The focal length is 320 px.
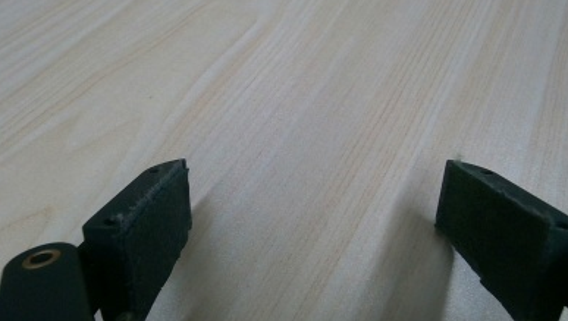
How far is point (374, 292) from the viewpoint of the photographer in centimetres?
9.3

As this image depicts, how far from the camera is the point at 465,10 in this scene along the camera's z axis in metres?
0.152

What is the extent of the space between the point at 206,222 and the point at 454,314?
79mm

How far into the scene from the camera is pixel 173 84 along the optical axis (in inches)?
5.13

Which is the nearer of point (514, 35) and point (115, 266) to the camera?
point (115, 266)

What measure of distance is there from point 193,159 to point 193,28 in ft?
0.227

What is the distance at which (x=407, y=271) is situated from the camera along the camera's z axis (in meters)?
0.096

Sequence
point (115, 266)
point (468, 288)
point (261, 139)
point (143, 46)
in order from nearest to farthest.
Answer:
point (115, 266), point (468, 288), point (261, 139), point (143, 46)

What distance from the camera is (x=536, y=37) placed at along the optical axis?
0.144 metres

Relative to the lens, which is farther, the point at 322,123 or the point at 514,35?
the point at 514,35

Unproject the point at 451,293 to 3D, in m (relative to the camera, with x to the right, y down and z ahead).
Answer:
(0.049, 0.039, 0.093)

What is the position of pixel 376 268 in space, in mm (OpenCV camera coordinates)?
(28, 33, 96)

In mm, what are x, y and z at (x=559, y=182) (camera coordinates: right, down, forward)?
(96, 8, 110)

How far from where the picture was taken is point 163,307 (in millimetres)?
92

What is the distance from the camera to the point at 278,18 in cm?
14.9

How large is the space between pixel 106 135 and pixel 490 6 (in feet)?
0.604

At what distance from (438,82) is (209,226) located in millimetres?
107

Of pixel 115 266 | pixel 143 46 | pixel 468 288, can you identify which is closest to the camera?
pixel 115 266

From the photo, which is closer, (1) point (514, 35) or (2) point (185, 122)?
(2) point (185, 122)

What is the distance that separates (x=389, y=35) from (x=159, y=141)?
110 mm

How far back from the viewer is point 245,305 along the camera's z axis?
0.301ft

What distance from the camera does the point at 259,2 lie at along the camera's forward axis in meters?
0.155

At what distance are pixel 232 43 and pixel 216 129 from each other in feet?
0.151
